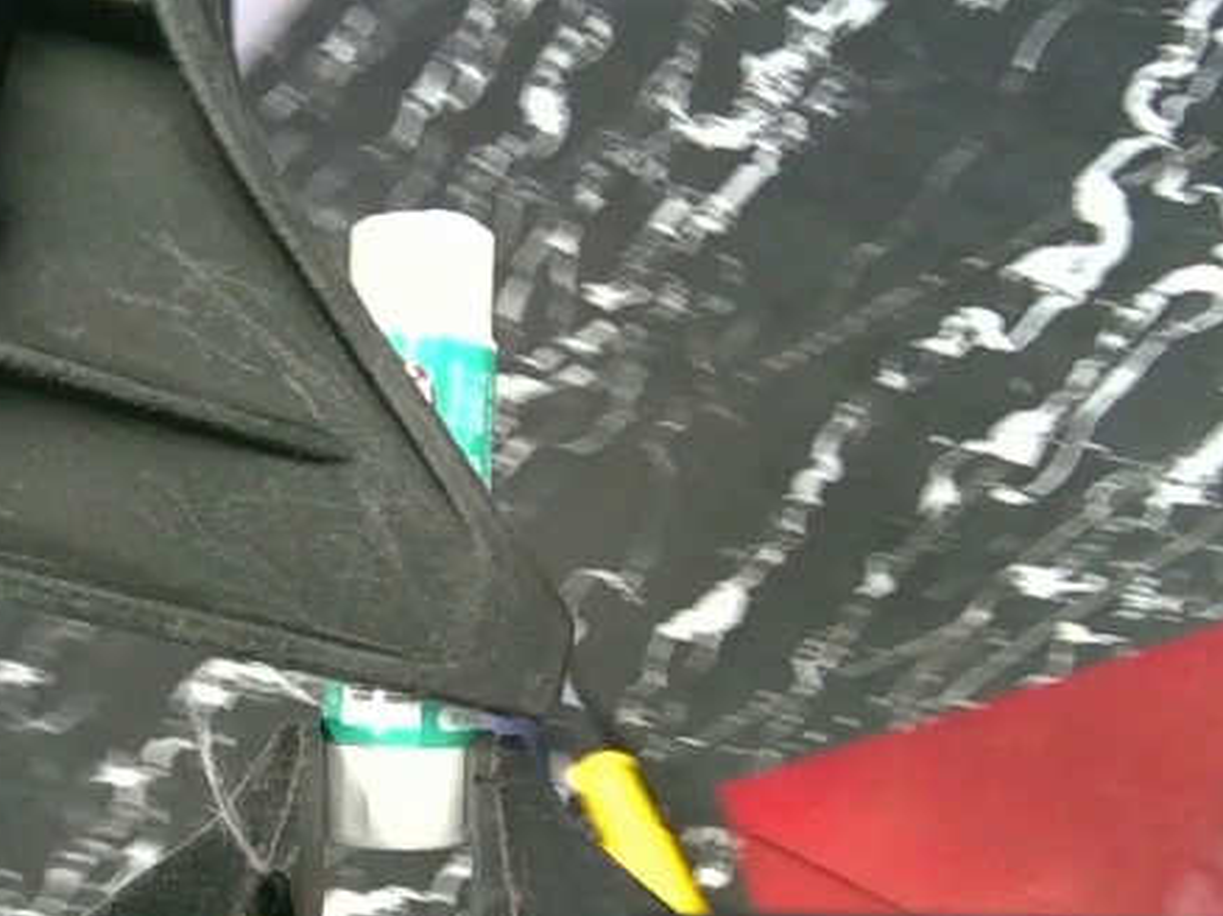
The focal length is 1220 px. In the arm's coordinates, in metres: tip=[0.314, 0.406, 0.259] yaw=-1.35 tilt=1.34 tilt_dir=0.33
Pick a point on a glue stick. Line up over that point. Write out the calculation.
Glue stick: pixel (397, 738)
Going straight down, the gripper lands at: (407, 756)
Error right in the picture ≈ 0.006 m
Error up in the picture ≈ -0.003 m
Picture right, in the arm's axes = (cos(yaw), sin(yaw)) = (cos(-1.35), sin(-1.35)) = (0.219, -0.976)
Picture up, in the arm's axes = (-sin(yaw), cos(yaw)) = (0.976, 0.219)
Move = error right × picture right + error up × picture up = 0.006 × (0.219, -0.976) + (-0.003) × (0.976, 0.219) = (-0.002, -0.007) m
Goal = tip + move = (0.314, 0.406) + (-0.002, -0.007) = (0.312, 0.399) m
Length of the move = √((-0.002)² + (-0.007)²) = 0.007 m
Lined up before the move (within 0.02 m)? 0.007 < 0.02, so yes
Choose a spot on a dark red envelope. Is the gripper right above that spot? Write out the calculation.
Dark red envelope: pixel (1162, 788)
Going straight down, the gripper lands at: (407, 756)
Error right in the picture ≈ 0.105 m
Error up in the picture ≈ 0.043 m (measured in the arm's xy plane; from this camera angle, the point appears below the landing spot)
Picture right, in the arm's axes = (cos(yaw), sin(yaw)) = (cos(-1.35), sin(-1.35)) = (0.219, -0.976)
Picture up, in the arm's axes = (-sin(yaw), cos(yaw)) = (0.976, 0.219)
Move = error right × picture right + error up × picture up = 0.105 × (0.219, -0.976) + 0.043 × (0.976, 0.219) = (0.065, -0.093) m
Goal = tip + move = (0.314, 0.406) + (0.065, -0.093) = (0.379, 0.313) m
Length of the move = √(0.065² + (-0.093)²) = 0.113 m
Lined up (within 0.02 m)? 0.113 ≥ 0.02, so no
